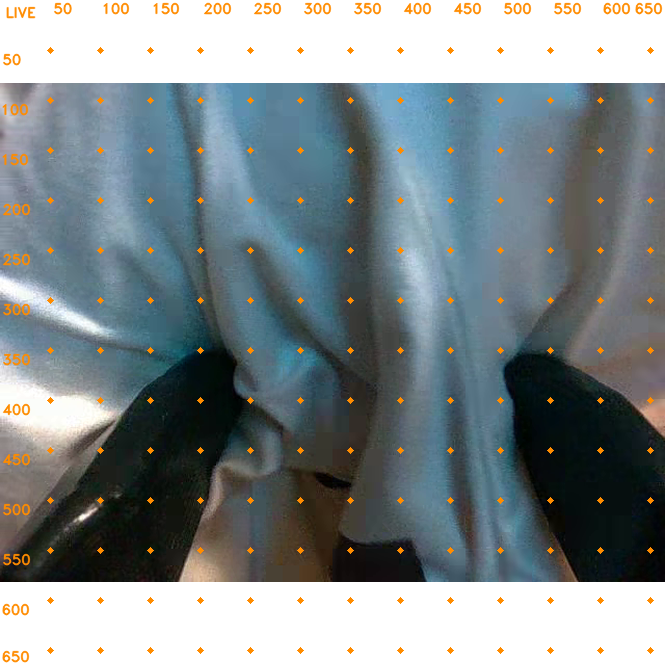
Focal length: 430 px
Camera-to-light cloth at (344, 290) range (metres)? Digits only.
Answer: 0.073
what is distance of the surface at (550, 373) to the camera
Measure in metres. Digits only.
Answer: 0.083
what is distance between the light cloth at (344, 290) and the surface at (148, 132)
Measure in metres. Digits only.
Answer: 0.041
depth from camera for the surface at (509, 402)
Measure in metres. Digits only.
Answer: 0.084
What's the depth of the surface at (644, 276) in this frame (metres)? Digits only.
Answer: 0.079
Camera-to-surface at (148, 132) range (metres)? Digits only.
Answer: 0.068
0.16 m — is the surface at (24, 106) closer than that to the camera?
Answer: yes
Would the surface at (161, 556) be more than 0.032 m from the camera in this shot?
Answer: yes
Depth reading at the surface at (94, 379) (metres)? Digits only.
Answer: 0.085
